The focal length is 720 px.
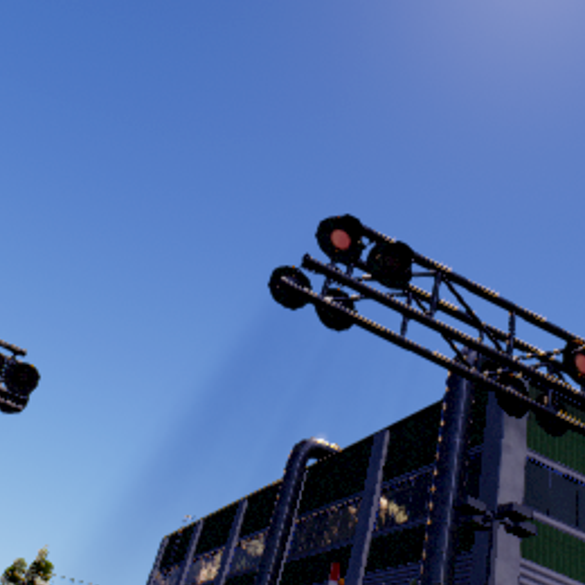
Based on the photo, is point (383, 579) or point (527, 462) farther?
point (383, 579)

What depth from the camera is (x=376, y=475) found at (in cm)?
3024

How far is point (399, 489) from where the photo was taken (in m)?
28.8

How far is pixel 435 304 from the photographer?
34.0ft

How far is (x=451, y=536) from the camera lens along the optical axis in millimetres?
22316

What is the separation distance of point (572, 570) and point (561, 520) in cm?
136

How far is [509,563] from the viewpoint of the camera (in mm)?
21740

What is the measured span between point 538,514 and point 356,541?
865cm

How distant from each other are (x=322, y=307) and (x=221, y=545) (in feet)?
124

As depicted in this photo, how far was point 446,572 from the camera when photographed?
2183 centimetres

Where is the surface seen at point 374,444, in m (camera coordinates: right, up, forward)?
(3.65, -6.22, 31.59)

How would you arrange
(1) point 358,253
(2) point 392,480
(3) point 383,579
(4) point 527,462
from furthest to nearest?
(2) point 392,480
(3) point 383,579
(4) point 527,462
(1) point 358,253

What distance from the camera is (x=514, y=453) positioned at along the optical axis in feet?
76.5

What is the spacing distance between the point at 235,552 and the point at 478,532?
23265mm

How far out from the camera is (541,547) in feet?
74.3

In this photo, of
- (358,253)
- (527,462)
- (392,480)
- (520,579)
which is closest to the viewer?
(358,253)

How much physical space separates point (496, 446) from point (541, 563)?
3411 millimetres

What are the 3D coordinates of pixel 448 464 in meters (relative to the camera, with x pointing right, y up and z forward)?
(5.03, -5.25, 23.39)

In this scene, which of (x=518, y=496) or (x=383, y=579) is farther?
(x=383, y=579)

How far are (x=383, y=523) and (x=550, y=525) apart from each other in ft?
24.4

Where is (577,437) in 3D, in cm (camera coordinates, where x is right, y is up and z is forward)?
(979, -482, 2495)

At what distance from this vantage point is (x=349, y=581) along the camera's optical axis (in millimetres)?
28758
